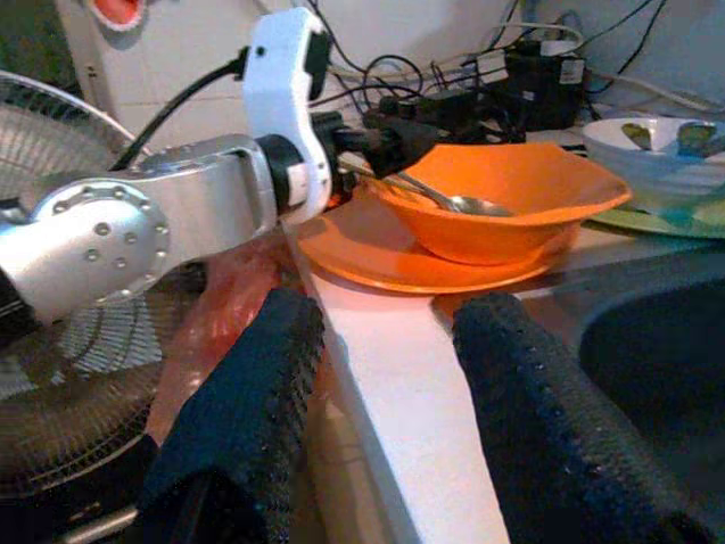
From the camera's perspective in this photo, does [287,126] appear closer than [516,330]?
No

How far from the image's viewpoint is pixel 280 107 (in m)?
0.267

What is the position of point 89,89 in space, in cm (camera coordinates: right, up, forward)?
(-45.2, 30.2, 74.7)

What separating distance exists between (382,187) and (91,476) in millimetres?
526

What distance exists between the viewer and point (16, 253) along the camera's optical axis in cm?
18.0

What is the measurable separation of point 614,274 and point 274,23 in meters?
0.287

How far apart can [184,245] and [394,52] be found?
2.467 feet

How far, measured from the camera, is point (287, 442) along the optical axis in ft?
0.225

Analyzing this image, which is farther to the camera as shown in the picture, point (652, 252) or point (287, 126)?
point (652, 252)

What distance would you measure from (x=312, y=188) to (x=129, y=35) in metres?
0.637

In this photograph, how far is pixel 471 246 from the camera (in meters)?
0.296

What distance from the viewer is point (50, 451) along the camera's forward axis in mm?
541

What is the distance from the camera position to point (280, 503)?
0.064 metres

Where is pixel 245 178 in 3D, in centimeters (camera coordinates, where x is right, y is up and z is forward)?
(-6.3, 5.0, 24.3)

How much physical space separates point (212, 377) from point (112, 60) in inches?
32.76

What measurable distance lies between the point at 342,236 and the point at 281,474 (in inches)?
12.66

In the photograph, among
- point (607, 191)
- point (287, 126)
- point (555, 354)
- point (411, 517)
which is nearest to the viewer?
point (555, 354)

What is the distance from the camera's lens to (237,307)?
1.667ft

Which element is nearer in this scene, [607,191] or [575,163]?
[607,191]

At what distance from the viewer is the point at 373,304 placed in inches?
11.85

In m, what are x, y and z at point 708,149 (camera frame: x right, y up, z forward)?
(0.252, 0.089, 0.332)

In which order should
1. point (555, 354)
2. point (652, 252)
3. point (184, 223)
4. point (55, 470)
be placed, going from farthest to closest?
1. point (55, 470)
2. point (652, 252)
3. point (184, 223)
4. point (555, 354)

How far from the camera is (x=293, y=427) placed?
0.237 feet
